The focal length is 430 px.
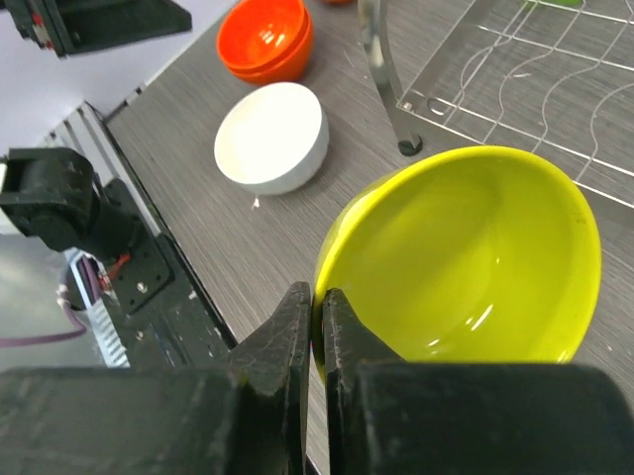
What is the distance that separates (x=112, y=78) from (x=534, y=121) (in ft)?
2.080

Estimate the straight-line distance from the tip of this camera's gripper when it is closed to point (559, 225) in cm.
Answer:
9.6

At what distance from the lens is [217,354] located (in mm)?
415

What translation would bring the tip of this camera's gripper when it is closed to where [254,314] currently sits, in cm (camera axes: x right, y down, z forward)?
(-6.1, 5.5, 26.9)

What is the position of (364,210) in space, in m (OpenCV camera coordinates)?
(0.015, -0.008, 0.132)

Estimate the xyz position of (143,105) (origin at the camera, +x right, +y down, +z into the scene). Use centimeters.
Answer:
(-25.5, -19.4, 63.3)

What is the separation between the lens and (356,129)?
45.9 cm

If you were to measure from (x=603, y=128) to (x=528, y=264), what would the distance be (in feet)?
0.834

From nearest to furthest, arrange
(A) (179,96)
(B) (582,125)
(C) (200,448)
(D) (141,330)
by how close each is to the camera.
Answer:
(C) (200,448)
(B) (582,125)
(D) (141,330)
(A) (179,96)

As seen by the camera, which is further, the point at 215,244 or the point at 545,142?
the point at 215,244

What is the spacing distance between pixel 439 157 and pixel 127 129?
59.7 centimetres

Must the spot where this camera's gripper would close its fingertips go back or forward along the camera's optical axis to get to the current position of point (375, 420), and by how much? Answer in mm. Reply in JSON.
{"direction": "back", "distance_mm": 118}

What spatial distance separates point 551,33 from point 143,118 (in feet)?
1.711

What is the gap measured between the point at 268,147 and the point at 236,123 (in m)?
0.042

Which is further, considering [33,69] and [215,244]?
[33,69]

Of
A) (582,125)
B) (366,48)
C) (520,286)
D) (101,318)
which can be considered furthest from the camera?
(101,318)

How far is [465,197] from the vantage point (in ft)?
0.565

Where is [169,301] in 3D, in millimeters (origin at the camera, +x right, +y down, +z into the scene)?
(-158, 69, 464)

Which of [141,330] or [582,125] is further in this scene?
[141,330]

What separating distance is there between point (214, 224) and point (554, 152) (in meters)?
0.347

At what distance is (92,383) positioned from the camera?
0.033m

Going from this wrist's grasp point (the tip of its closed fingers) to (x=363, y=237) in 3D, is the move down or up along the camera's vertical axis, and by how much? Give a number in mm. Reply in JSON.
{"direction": "up", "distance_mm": 20}

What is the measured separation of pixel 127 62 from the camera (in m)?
0.696

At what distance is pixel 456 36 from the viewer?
1.210ft

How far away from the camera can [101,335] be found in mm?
483

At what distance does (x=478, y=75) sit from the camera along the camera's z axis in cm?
42.4

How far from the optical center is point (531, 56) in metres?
0.408
